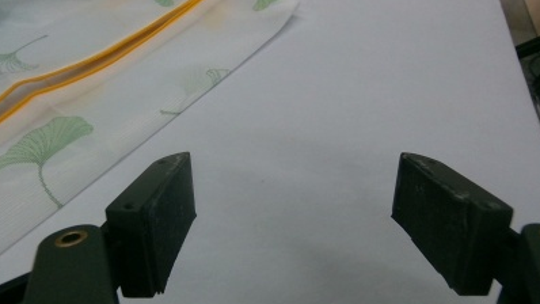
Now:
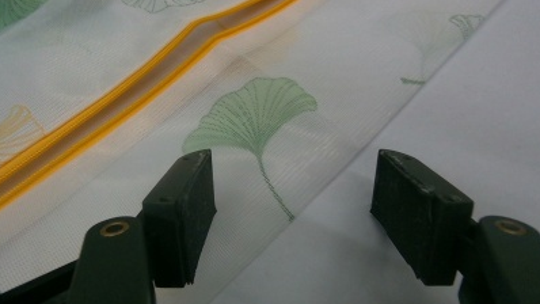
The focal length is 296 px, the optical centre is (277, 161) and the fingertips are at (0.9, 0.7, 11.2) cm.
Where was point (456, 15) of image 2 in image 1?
[211, 69]
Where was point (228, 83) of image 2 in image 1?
[38, 123]
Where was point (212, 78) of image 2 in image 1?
[26, 120]
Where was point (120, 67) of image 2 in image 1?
out of view
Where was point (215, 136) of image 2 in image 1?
[15, 157]
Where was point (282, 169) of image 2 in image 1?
[57, 174]
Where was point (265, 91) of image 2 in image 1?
[60, 125]
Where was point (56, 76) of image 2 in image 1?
out of view
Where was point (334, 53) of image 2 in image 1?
[121, 98]
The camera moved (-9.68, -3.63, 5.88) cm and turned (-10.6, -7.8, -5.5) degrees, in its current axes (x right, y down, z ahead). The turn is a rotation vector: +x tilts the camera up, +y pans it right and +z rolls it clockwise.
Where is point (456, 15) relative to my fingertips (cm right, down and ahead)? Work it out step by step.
In image 1: (211, 69)
Lens distortion: small
Corrected for the turn = (211, 69) rotated by (10.6, 7.8, 5.5) degrees = (261, 3)
Disparity in x = 261 - 456 = -195 px
Pixels from centre = 261 - 277 = -16 px
Depth = (focal length · move right - pixels from centre · move ahead) / disparity = (296 · (-9.68) - (-16) · 5.88) / (-195) = (-2865.28 - (-94.08)) / (-195) = -2771.2 / (-195) = 14.2 cm
Right of the camera = (x - centre x) · depth / focal length = (456 - 277) · 14.2 / 296 = 8.6 cm
Down from the camera = (y - centre y) · depth / focal length = (15 - 161) · 14.2 / 296 = -7.0 cm
From the fingertips = (right, down, depth) - fingertips = (8.6, -7.0, 14.2) - (0.9, 0.7, 11.2) = (7.7, -7.7, 3.0) cm
Between the fingers? no
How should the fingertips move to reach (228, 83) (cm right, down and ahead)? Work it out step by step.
In image 1: (38, 123)
Lens distortion: small
Corrected for the turn = (38, 123) rotated by (10.6, 7.8, 5.5) degrees = (96, 51)
Disparity in x = 96 - 228 = -132 px
Pixels from centre = 96 - 277 = -181 px
Depth = (focal length · move right - pixels from centre · move ahead) / disparity = (296 · (-9.68) - (-181) · 5.88) / (-132) = (-2865.28 - (-1064.28)) / (-132) = -1801 / (-132) = 13.6 cm
Right of the camera = (x - centre x) · depth / focal length = (228 - 277) · 13.6 / 296 = -2.3 cm
Down from the camera = (y - centre y) · depth / focal length = (83 - 161) · 13.6 / 296 = -3.6 cm
From the fingertips = (right, down, depth) - fingertips = (-2.3, -3.6, 13.6) - (0.9, 0.7, 11.2) = (-3.2, -4.3, 2.4) cm
Between the fingers? no
